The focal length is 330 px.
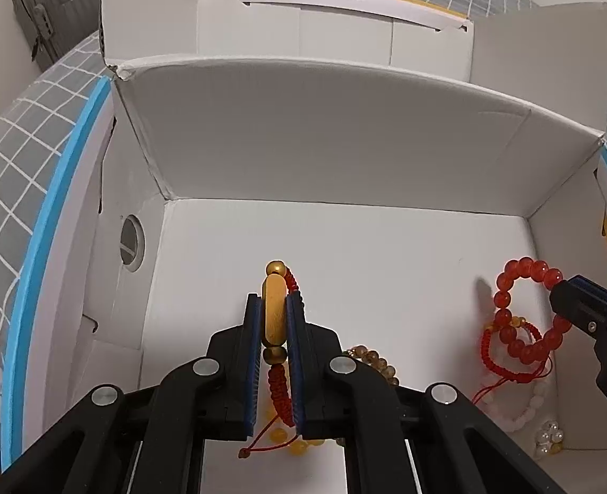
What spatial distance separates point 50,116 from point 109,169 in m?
0.228

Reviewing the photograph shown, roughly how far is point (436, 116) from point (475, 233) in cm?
12.5

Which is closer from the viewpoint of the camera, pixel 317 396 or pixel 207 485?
pixel 317 396

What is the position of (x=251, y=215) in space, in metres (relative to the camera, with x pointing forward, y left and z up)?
(0.228, 0.036, 0.022)

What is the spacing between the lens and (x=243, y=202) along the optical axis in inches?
9.10

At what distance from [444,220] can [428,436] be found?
210 mm

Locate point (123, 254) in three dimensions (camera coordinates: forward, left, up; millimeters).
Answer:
(159, 98, -5)

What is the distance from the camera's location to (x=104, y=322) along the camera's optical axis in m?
0.134

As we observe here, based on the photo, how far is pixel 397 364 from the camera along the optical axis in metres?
0.195

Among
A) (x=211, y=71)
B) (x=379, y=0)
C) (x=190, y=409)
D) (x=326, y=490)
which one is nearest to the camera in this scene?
(x=190, y=409)

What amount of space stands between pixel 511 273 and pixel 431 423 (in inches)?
6.20

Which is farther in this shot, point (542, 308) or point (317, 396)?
point (542, 308)

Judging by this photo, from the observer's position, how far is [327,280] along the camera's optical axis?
0.703 feet

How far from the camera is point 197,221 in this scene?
221mm

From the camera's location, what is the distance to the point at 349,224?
0.767 ft

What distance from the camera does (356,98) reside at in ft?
0.497

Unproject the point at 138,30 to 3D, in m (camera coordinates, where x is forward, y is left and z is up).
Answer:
(0.141, 0.093, 0.126)

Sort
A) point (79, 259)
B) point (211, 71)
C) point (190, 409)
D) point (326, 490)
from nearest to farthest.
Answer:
point (190, 409) → point (79, 259) → point (211, 71) → point (326, 490)

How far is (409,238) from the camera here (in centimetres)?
23.5

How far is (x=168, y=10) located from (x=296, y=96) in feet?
0.494

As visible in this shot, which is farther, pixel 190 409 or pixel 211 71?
pixel 211 71

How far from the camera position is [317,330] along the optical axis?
3.95 inches

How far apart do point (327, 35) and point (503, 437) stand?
37.5 cm
